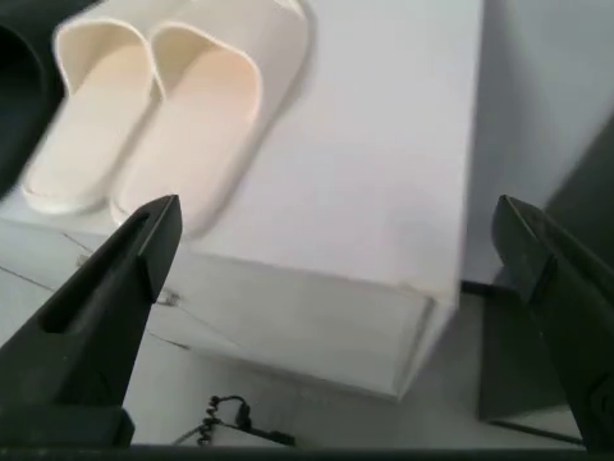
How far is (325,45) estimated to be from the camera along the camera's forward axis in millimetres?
378

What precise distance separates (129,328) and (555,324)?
3.78 inches

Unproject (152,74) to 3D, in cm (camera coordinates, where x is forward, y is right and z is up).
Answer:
(35.6, -13.0, 13.2)

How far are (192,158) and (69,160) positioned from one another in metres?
0.106

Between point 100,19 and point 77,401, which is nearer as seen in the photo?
point 77,401

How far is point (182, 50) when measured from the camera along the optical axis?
35.3 centimetres

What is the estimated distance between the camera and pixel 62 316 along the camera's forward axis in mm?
80

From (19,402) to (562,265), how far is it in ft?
0.348

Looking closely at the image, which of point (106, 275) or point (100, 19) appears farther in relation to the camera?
point (100, 19)

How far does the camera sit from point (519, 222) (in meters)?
0.111

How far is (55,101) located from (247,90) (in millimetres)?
188

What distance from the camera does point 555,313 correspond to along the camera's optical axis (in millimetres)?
95

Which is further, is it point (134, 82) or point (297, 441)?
point (297, 441)

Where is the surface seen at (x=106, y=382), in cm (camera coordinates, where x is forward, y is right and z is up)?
(8.0, -3.8, -2.9)

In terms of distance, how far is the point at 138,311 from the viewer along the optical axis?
0.318ft

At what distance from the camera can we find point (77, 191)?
0.328 m

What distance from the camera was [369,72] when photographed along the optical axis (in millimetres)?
354

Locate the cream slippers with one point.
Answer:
(161, 103)
